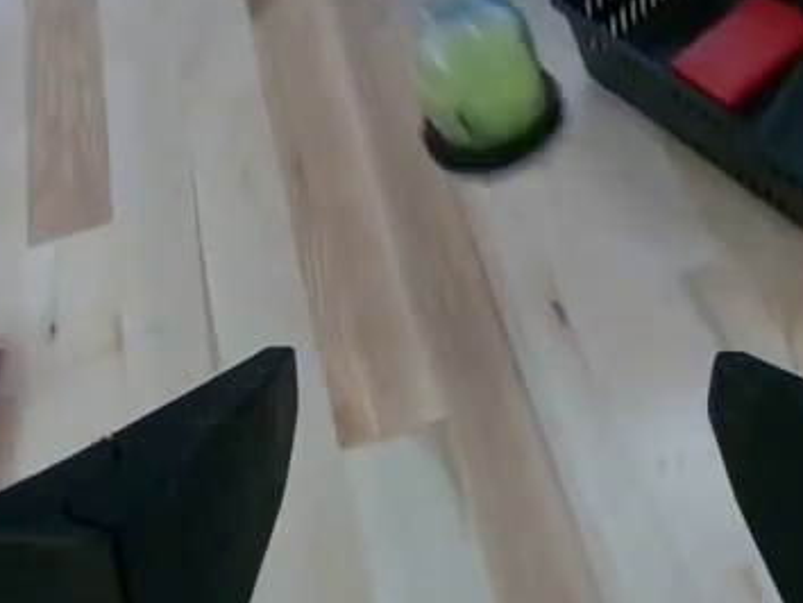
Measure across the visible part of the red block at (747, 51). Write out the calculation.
Real span ≈ 3.8 cm
Edges: (721, 20), (772, 81)
Span in the image = √((772 - 721)² + (81 - 20)²) = 80 px
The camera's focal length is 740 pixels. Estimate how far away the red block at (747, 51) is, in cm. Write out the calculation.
Distance from the camera = focal length · real span / span in the image = 740 · 3.8 / 80 = 35.1 cm
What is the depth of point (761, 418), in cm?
9.3
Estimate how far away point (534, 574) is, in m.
0.265
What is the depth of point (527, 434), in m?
0.288
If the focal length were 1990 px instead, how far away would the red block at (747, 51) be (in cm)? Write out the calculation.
Distance from the camera = focal length · real span / span in the image = 1990 · 3.8 / 80 = 94.5 cm
